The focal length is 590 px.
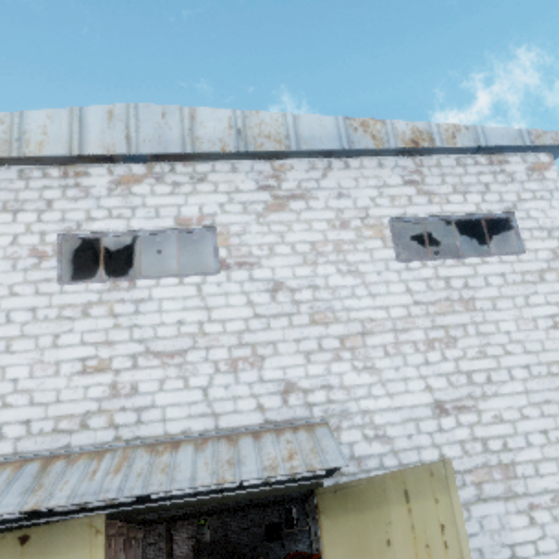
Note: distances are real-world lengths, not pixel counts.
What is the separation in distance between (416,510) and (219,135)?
27.0 ft

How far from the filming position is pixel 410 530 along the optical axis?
836 centimetres

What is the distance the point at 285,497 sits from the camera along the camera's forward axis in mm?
60957

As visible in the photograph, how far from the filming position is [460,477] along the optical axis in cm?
1008

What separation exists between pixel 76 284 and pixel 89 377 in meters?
1.82

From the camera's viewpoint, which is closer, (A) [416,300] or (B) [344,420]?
(B) [344,420]

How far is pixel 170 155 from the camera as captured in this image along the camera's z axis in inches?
484

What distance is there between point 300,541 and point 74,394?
54988 mm

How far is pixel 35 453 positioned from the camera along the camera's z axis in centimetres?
1003

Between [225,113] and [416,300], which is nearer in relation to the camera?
[416,300]

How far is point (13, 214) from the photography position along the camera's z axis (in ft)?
38.8

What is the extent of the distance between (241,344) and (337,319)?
187 centimetres

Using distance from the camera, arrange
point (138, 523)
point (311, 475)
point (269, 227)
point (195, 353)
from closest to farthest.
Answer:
point (311, 475) → point (195, 353) → point (269, 227) → point (138, 523)

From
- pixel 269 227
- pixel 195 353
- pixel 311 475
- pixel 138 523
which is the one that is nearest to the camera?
pixel 311 475

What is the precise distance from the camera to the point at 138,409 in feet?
34.1

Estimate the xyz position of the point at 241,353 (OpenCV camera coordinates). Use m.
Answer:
(-0.63, 1.37, 10.87)

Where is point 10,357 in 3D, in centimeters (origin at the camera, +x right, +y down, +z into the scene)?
(-450, 135, 1067)

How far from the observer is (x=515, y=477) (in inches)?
398

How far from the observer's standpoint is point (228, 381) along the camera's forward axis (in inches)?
419

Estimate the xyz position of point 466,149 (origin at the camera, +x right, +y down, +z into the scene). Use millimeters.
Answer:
(4241, -2906, 12895)

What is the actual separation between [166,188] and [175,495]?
232 inches

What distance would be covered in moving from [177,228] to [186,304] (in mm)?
1617

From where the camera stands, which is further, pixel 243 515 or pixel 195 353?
pixel 243 515
